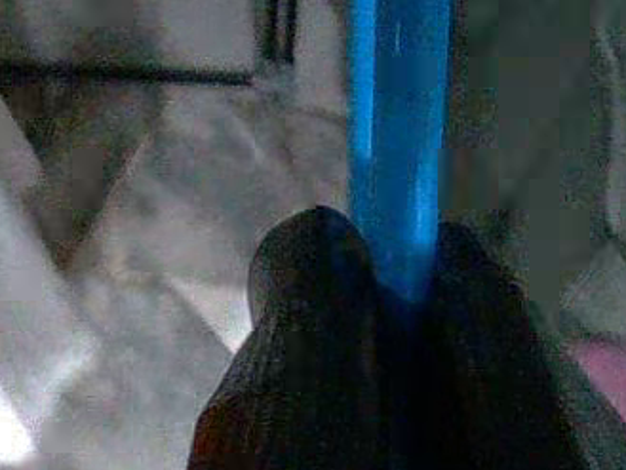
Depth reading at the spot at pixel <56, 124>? Close to 1.02 m.
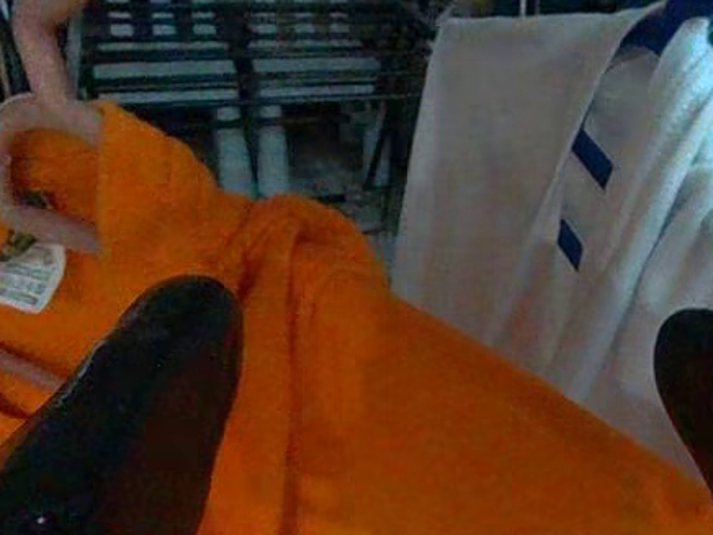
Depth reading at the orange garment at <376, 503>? Close to 0.14 m.
